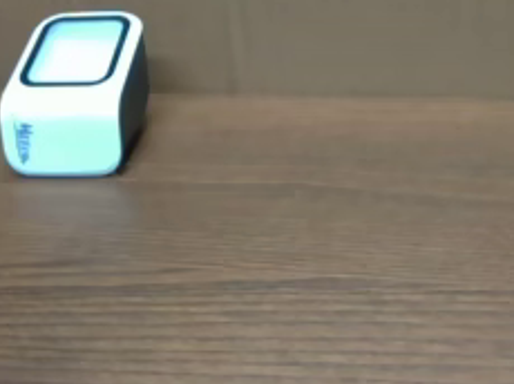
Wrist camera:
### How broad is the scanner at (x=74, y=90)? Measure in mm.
108

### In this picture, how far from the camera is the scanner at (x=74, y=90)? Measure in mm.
515

